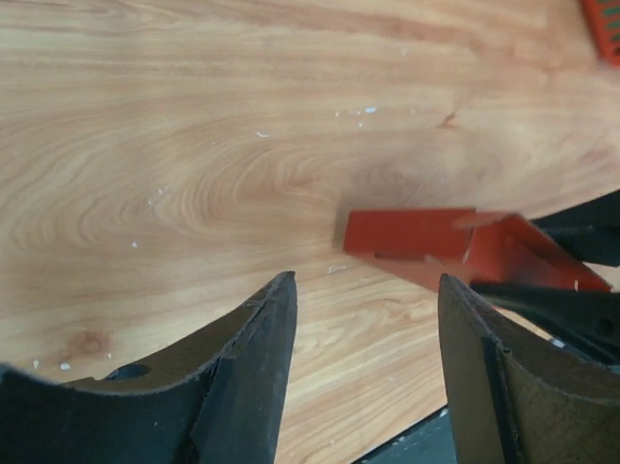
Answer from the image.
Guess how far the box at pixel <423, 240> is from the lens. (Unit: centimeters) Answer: It's about 21.7 centimeters away.
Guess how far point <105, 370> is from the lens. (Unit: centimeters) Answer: It's about 21.0 centimeters away.
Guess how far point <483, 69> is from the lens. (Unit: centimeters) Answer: It's about 35.5 centimeters away.
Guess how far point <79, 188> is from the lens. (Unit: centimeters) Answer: It's about 20.5 centimeters away.
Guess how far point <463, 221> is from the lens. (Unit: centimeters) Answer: It's about 20.1 centimeters away.
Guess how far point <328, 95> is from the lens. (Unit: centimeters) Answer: It's about 27.3 centimeters away.
